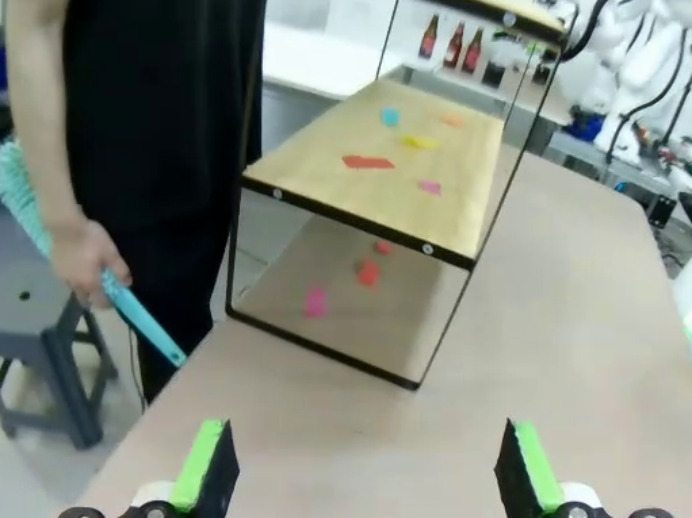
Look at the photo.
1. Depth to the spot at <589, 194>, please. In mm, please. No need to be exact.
Around 976 mm.
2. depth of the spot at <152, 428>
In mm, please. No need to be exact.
369 mm.
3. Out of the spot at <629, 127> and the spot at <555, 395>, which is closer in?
The spot at <555, 395> is closer to the camera.
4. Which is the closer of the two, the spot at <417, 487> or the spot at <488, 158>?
Going with the spot at <417, 487>.
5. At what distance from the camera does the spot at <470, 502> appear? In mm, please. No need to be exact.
The spot at <470, 502> sits about 367 mm away.
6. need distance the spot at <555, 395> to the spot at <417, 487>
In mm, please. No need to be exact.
About 208 mm.
